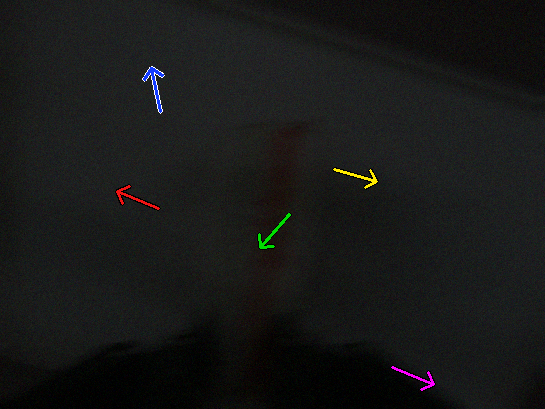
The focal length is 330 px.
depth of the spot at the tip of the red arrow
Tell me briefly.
Around 21.5 cm.
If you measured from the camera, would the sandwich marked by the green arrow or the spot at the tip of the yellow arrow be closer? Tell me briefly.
The sandwich marked by the green arrow is closest.
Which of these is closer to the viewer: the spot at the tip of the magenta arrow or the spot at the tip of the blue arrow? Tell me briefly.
Closer: the spot at the tip of the blue arrow
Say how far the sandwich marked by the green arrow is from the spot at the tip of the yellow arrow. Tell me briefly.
It comes to 10.2 cm.
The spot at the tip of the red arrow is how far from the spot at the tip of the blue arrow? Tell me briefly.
8.1 cm
